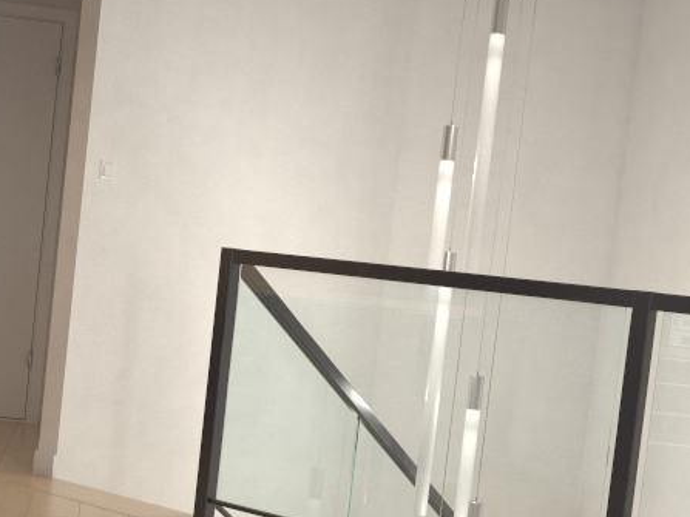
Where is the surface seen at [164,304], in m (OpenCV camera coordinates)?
(-0.79, 0.20, 5.92)

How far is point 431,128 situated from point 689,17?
1399 mm

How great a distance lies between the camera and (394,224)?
24.0ft

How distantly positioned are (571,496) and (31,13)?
4.22 m

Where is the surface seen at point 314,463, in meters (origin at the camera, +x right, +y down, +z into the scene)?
(-0.10, 0.68, 4.52)

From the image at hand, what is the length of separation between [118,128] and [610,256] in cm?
309

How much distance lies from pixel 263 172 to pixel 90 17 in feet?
4.04

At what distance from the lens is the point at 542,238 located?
746 centimetres

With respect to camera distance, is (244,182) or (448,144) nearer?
(448,144)

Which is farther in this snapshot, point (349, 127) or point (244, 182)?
point (349, 127)

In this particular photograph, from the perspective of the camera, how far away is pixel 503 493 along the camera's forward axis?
411 centimetres

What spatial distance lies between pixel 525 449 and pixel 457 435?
23cm

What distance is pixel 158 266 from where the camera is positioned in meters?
5.87

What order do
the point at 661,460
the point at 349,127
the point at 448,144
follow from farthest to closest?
the point at 349,127
the point at 448,144
the point at 661,460

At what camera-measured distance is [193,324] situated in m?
6.09

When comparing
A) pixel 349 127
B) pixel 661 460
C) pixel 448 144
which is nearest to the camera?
pixel 661 460

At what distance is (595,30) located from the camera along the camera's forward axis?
7497 millimetres

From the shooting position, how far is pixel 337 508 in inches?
175

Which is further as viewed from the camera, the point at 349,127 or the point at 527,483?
the point at 349,127

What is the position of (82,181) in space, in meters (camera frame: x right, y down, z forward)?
(-1.05, -0.31, 5.48)

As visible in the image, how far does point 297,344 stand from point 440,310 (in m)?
0.57

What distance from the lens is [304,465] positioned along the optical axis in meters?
4.54

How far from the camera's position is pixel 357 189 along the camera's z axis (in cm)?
703
